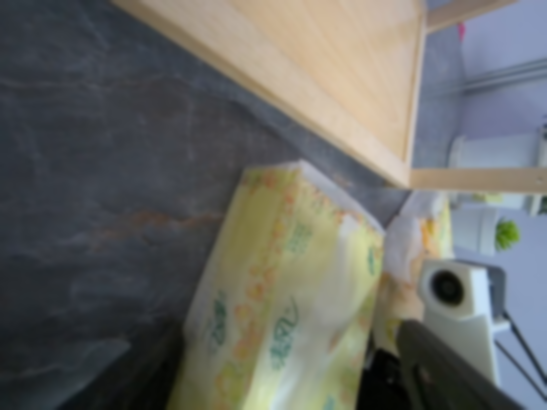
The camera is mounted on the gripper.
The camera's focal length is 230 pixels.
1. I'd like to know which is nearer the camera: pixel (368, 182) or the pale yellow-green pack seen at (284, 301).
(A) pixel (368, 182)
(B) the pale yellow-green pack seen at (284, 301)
(B) the pale yellow-green pack seen at (284, 301)
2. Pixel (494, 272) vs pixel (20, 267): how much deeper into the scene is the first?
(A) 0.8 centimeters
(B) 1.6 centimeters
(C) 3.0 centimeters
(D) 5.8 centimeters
(D) 5.8 centimeters
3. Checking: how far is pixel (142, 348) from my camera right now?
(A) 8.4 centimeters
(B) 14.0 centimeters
(A) 8.4 centimeters
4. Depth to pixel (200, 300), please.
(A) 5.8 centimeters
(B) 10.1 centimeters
(B) 10.1 centimeters
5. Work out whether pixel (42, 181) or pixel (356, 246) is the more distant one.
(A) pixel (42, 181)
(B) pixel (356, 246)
(B) pixel (356, 246)
